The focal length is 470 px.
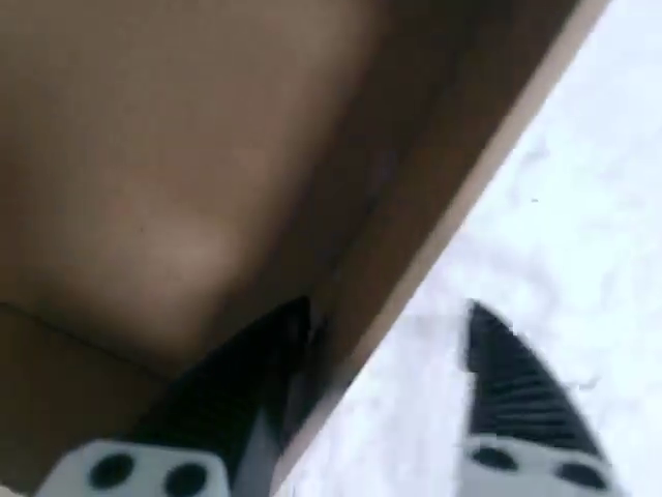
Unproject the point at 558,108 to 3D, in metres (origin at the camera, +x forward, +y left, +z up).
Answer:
(0.153, -0.070, 0.046)

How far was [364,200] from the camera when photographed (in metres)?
0.151

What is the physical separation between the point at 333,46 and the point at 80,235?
103 mm

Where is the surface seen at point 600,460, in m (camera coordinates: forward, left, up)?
(0.080, -0.044, -0.036)

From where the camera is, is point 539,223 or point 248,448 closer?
point 248,448

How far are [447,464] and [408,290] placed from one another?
11.2 centimetres

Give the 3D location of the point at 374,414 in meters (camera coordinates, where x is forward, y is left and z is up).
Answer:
(0.170, -0.012, -0.060)

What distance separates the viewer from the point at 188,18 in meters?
0.137

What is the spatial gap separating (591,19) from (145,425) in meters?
0.104

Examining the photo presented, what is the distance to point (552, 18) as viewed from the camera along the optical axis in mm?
86

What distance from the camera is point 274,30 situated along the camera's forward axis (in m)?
0.137

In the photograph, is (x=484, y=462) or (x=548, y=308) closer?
(x=484, y=462)

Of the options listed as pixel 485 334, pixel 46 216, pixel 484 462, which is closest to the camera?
pixel 484 462

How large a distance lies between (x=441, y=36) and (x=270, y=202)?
0.236 ft

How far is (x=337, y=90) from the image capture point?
0.142 m

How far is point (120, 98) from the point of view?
0.474 feet

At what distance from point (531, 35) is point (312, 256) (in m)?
0.092

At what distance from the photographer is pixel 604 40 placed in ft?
0.482

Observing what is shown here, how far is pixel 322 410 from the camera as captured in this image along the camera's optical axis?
0.355ft

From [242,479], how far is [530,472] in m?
0.047

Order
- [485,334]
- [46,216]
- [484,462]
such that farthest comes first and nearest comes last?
1. [46,216]
2. [485,334]
3. [484,462]

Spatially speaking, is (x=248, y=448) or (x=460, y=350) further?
(x=460, y=350)

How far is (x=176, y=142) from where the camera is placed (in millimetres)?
148
